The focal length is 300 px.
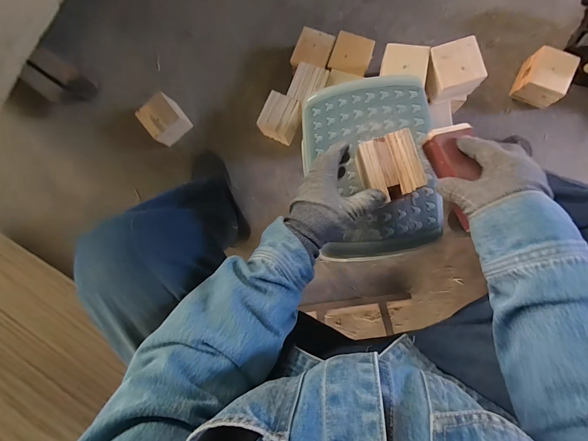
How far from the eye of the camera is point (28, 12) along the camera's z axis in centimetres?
107.4

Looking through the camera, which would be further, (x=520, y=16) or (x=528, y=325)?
(x=520, y=16)

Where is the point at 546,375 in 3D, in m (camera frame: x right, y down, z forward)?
(0.233, 0.144, 0.269)

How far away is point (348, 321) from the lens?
0.826 m

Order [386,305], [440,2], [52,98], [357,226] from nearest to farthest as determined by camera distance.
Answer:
[357,226]
[386,305]
[440,2]
[52,98]

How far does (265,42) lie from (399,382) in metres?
0.944

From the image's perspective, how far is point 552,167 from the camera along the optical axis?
0.758 meters

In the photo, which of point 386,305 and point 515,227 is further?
point 386,305

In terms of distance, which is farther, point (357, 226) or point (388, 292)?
point (388, 292)

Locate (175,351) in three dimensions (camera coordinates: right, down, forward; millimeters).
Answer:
(-114, 127, 289)

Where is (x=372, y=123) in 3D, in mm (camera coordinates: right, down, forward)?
(137, -166, 525)

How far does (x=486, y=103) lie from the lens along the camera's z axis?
0.799 metres

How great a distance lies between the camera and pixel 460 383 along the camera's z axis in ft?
1.120

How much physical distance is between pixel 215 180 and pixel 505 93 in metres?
0.780

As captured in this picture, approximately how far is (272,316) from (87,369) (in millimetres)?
666

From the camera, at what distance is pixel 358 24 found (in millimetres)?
870

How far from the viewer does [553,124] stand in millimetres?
749

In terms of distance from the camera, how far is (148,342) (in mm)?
317

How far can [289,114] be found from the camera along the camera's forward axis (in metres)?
0.784

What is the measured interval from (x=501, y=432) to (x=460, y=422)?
25mm

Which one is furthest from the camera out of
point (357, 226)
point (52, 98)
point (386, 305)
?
point (52, 98)

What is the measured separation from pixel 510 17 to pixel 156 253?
3.354ft

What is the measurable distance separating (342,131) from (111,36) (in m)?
0.894
